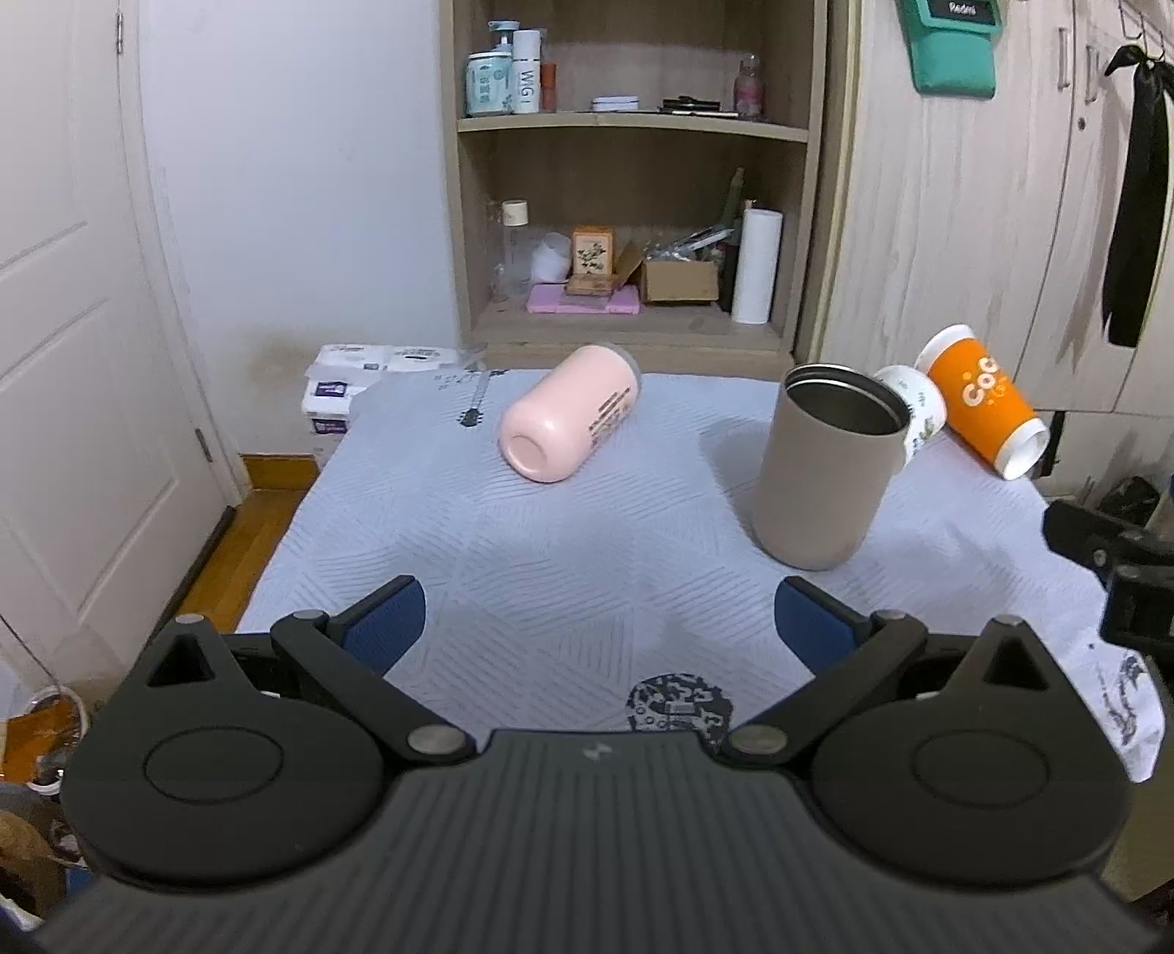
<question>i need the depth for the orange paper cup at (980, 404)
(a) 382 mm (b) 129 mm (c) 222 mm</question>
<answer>(a)</answer>
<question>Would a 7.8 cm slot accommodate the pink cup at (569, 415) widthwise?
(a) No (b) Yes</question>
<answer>(b)</answer>
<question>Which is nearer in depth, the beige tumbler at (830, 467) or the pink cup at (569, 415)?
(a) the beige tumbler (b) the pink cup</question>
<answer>(a)</answer>
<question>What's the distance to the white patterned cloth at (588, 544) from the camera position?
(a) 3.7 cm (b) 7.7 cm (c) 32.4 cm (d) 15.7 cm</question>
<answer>(c)</answer>
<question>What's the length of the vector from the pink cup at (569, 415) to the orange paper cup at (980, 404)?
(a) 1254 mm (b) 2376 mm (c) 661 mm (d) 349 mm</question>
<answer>(d)</answer>
